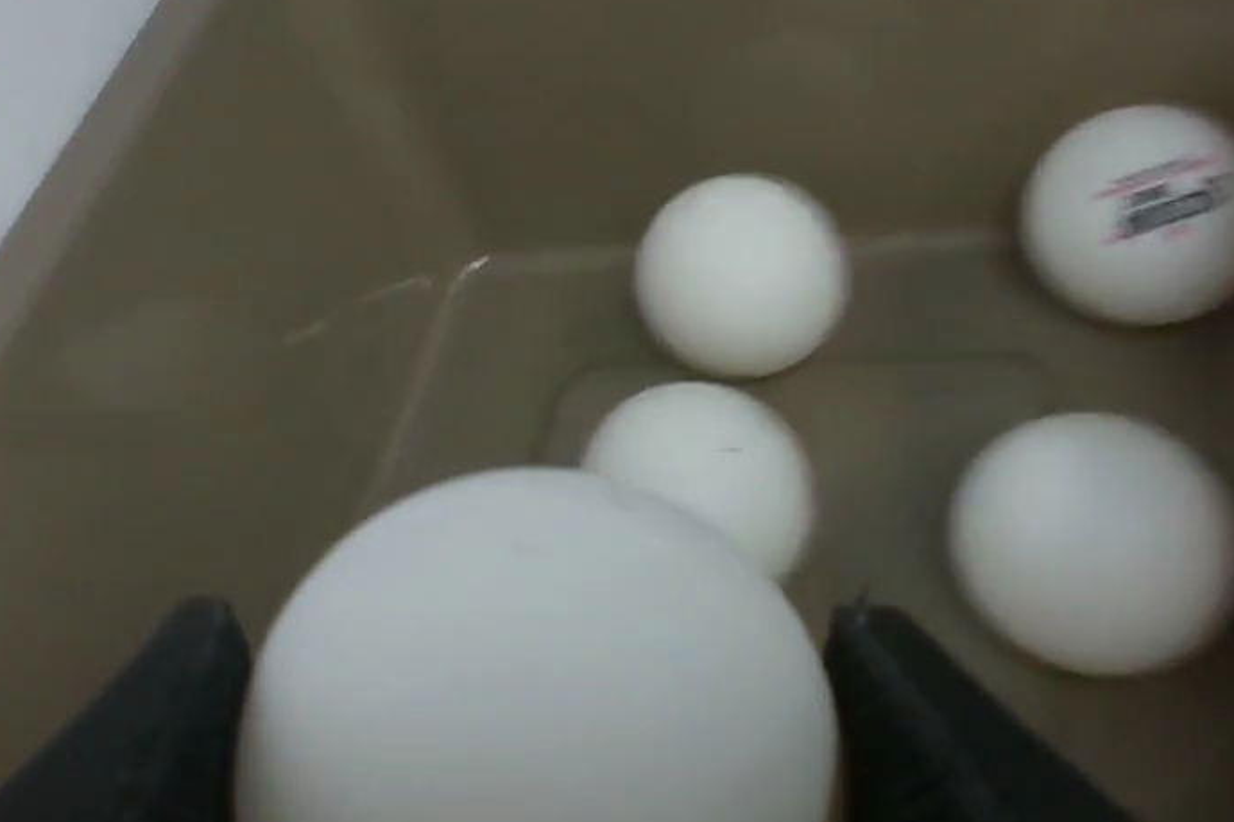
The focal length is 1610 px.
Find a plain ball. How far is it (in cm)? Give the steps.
Position in the image: (738, 274)
Endpoints: (634, 275), (848, 275)
Size in pixels = 848 - 634 = 214 px
Physical size ≈ 4.3 cm
Depth = focal length × physical size / size in pixels = 1610 × 4.3 / 214 = 32.4 cm
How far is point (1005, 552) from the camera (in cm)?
26.0
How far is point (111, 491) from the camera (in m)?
0.271
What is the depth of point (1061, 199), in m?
0.292
